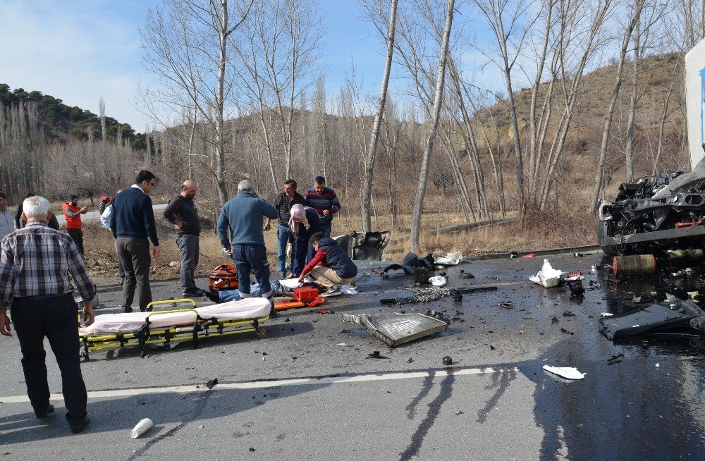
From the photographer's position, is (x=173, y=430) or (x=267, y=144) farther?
(x=267, y=144)

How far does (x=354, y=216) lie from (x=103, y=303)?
2798cm

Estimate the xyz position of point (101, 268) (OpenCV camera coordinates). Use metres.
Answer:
(-6.60, 1.01, 13.07)

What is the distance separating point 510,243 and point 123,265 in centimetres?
1073

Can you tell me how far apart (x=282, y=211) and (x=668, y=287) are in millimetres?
6799

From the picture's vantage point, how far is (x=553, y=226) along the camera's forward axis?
15.4m

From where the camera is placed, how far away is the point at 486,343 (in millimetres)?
5570

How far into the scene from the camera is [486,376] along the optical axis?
4.57 m

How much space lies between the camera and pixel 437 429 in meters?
3.62

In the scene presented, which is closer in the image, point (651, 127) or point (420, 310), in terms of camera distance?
point (420, 310)

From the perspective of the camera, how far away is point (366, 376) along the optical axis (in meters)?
4.76

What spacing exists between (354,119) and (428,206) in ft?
29.6

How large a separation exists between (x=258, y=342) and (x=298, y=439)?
2632 mm

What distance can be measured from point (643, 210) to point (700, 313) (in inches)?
121

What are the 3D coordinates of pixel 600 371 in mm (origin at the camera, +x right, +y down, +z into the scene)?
(2254, 1279, 4516)

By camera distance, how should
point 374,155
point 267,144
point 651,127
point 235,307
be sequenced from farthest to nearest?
1. point 651,127
2. point 267,144
3. point 374,155
4. point 235,307

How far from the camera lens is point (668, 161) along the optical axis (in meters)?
26.4

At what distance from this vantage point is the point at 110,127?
78688 mm

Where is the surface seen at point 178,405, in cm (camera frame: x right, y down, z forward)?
(-151, 153, 432)

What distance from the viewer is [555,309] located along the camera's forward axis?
22.7 ft

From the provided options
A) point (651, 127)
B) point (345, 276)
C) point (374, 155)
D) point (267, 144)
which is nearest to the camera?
point (345, 276)

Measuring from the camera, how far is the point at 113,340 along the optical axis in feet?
18.6

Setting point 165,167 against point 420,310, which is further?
point 165,167
